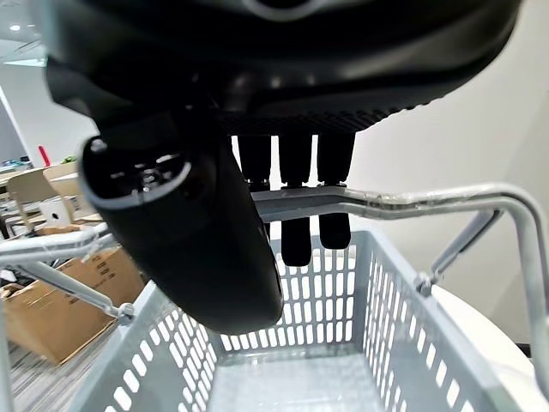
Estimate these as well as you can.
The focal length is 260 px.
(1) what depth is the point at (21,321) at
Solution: approximately 37.8 in
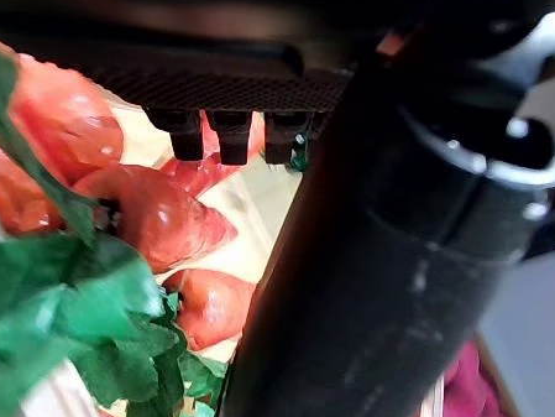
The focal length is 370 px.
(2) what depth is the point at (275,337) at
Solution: approximately 2.4 in
